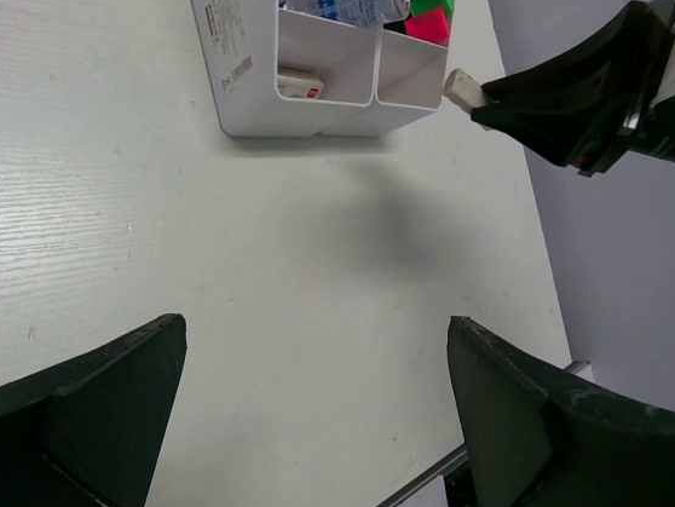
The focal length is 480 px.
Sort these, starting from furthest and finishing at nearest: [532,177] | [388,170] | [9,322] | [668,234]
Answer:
1. [532,177]
2. [668,234]
3. [388,170]
4. [9,322]

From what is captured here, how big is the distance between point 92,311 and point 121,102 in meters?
0.137

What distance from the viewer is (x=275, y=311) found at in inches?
14.16

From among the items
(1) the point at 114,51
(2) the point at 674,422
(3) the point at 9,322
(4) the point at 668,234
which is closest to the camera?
(2) the point at 674,422

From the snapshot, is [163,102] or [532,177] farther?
[532,177]

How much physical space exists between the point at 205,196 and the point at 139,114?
68mm

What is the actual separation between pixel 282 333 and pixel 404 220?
189mm

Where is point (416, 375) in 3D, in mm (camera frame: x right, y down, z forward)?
(76, 118, 454)

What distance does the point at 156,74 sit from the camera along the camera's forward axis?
330mm

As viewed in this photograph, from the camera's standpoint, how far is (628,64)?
269 millimetres

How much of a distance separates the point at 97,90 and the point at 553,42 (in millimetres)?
642

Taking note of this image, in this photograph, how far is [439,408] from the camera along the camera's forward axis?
46.8cm

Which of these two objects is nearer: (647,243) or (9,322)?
(9,322)

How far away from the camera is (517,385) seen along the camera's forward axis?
0.304 ft

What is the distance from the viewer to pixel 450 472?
459 mm

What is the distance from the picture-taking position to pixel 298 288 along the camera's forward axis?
37.8 cm

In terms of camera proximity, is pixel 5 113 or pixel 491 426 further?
pixel 5 113

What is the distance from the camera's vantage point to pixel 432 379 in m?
0.469

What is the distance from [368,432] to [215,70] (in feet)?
1.026

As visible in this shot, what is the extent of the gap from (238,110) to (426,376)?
29.9cm

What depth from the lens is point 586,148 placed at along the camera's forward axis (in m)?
0.320

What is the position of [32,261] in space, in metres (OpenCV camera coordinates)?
(-0.169, 0.005, 0.258)

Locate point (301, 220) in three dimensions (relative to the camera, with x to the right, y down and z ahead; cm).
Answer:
(-2.9, -2.7, 39.3)
